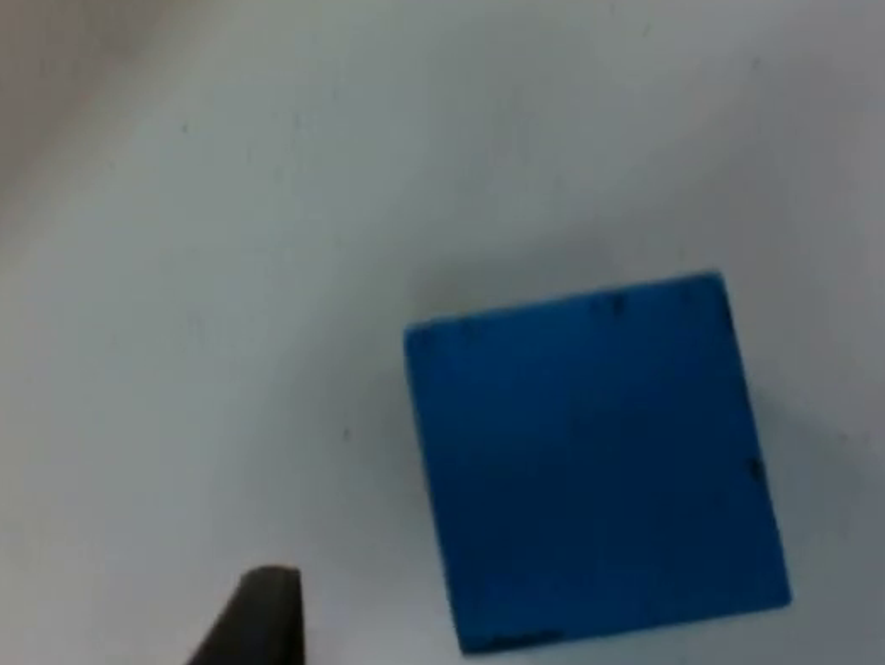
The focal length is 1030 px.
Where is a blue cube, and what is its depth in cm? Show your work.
Pixel: (594, 455)
Edge pixels: (566, 299), (625, 631)
Apparent span = sqrt((625 - 566)**2 + (631 - 299)**2) = 337 px
Actual span ~ 5.1 cm
Distance from the camera = focal length * actual span / apparent span = 1030 * 5.1 / 337 = 15.6 cm
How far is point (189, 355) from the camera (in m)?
0.216
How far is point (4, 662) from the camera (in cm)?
21.1
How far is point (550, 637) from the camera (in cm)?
15.6
